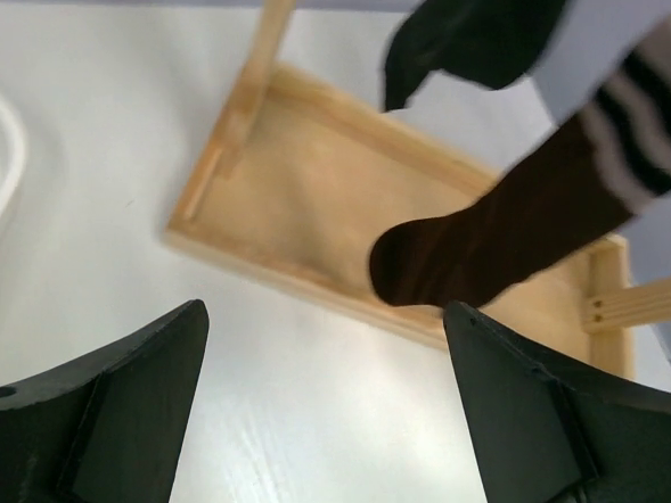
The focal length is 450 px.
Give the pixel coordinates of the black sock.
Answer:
(481,30)

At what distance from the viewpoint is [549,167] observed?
0.809 ft

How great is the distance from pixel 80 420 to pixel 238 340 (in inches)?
14.28

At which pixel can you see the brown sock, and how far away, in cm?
[504,233], 27.7 cm

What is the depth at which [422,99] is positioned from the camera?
0.631 m

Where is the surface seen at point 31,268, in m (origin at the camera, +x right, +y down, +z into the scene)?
(-0.263, 0.014, 0.380)

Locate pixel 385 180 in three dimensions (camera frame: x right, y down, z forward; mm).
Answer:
(62, -88, 553)

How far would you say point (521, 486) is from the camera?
9.1 cm

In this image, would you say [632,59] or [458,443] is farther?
[458,443]

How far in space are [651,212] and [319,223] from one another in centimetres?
56.1

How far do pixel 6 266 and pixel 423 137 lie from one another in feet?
1.466

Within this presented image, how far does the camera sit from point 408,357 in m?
0.491

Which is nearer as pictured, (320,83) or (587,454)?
(587,454)

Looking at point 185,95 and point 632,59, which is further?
point 185,95

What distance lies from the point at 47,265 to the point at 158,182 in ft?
0.417

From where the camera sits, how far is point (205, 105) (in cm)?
49.7

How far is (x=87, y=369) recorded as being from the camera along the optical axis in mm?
86

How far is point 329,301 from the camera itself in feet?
1.485

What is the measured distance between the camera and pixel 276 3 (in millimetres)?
284
